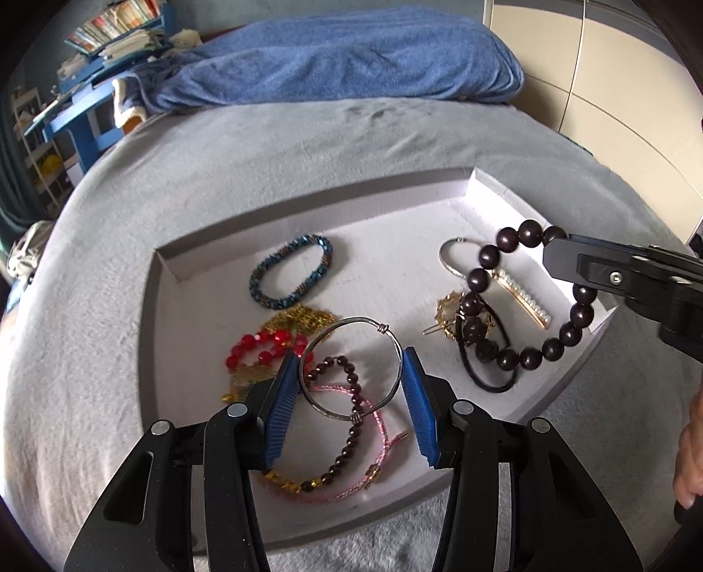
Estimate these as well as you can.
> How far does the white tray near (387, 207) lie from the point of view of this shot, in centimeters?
22.1
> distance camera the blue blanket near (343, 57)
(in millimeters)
577
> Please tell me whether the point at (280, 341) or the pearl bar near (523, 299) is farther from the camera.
pearl bar near (523, 299)
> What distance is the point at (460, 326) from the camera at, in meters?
0.147
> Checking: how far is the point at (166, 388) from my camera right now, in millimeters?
113
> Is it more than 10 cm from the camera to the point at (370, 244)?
Yes.
